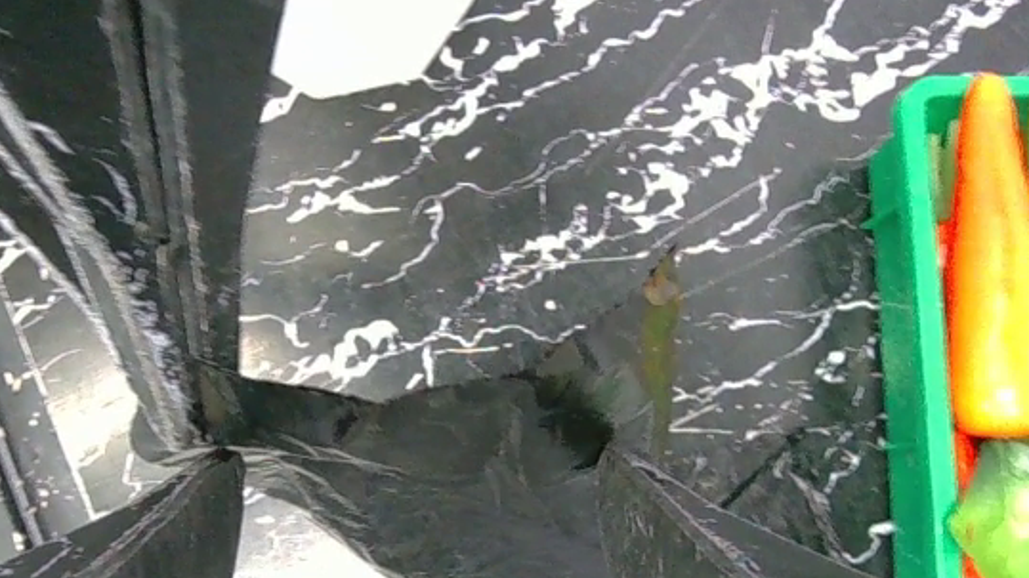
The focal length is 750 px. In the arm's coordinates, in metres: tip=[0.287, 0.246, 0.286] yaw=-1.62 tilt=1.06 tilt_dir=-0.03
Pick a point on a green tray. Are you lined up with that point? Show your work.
Green tray: pixel (923, 481)
Spot straight below the gripper: (422, 471)
Error right in the image ~ 0.233 m
Error up in the image ~ 0.006 m
Image right, in the arm's axes = (cos(yaw), sin(yaw)) = (cos(-1.62), sin(-1.62)) = (-0.049, -0.999)
Image up, in the arm's axes = (-sin(yaw), cos(yaw)) = (0.999, -0.049)
Move = error right * image right + error up * image up = 0.233 * (-0.049, -0.999) + 0.006 * (0.999, -0.049) = (-0.005, -0.233) m
New position = tip + move = (0.287, 0.246) + (-0.005, -0.233) = (0.282, 0.013) m
Distance to move = sqrt((-0.005)**2 + (-0.233)**2) = 0.233 m
Lined up (within 0.02 m)? 0.233 >= 0.02, so no
